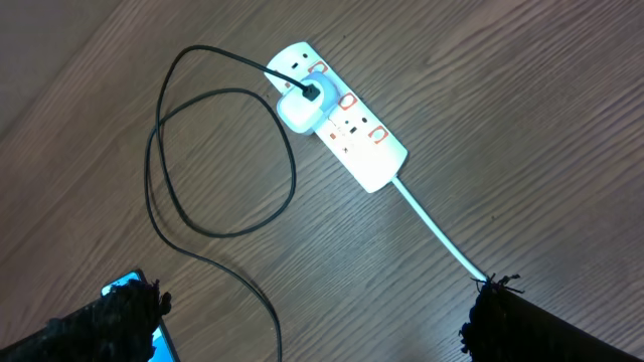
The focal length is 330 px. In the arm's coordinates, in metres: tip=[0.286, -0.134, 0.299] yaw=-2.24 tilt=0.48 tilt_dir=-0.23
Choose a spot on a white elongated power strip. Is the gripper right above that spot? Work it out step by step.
White elongated power strip: pixel (352, 132)
Going straight down, the gripper lands at: (375, 208)
Error right in the image ≈ -0.024 m
Error up in the image ≈ 0.090 m
Image right, in the arm's axes = (cos(yaw), sin(yaw)) = (cos(-2.24), sin(-2.24)) = (-0.620, -0.784)
Image up, in the arm's axes = (-sin(yaw), cos(yaw)) = (0.784, -0.620)
Move = error right * image right + error up * image up = -0.024 * (-0.620, -0.784) + 0.090 * (0.784, -0.620) = (0.085, -0.037) m
New position = tip + move = (0.286, -0.134) + (0.085, -0.037) = (0.371, -0.171) m
Distance to move = sqrt(0.085^2 + (-0.037)^2) = 0.093 m
Lined up (within 0.02 m)? 0.093 >= 0.02, so no
